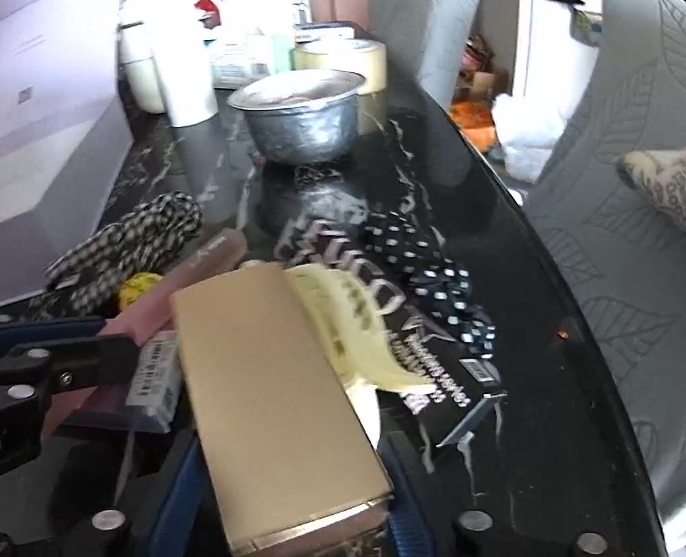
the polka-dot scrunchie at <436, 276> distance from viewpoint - 165 millimetres
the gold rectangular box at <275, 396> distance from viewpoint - 112 millimetres
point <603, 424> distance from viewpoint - 140 millimetres
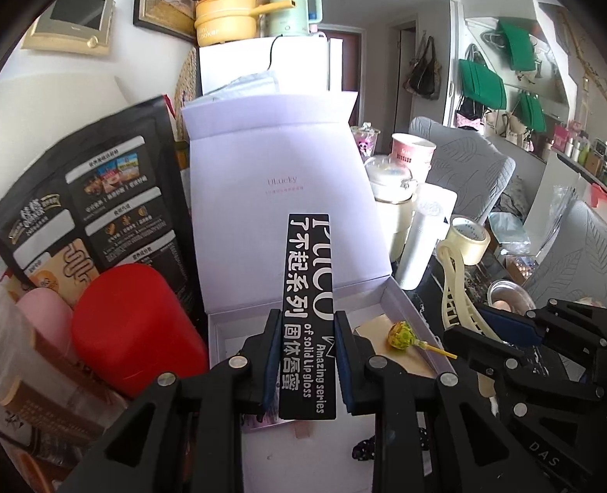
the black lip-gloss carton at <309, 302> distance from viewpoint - 114 millimetres
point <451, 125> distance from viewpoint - 1392 millimetres
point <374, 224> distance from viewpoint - 282 millimetres
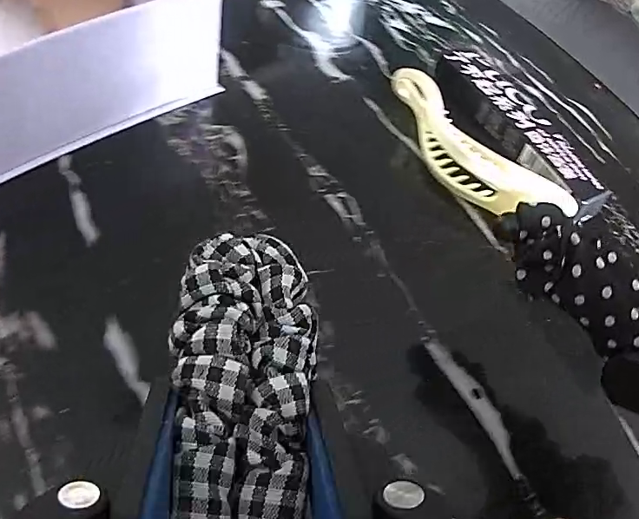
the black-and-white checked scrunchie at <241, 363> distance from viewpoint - 106 millimetres
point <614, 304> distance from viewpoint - 140 millimetres
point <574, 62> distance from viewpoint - 350 millimetres
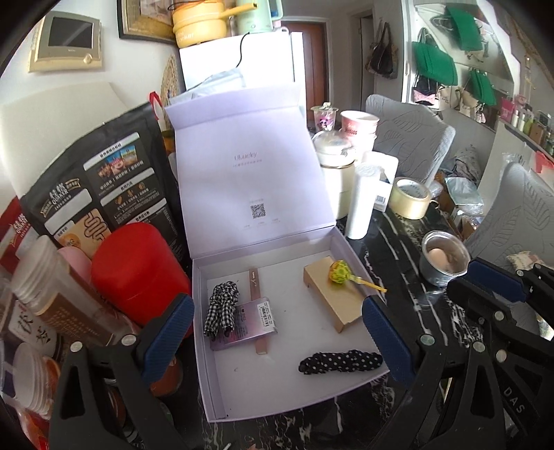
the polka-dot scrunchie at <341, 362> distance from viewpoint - 202 millimetres
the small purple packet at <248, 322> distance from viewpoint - 244 millimetres
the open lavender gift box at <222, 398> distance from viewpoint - 195 millimetres
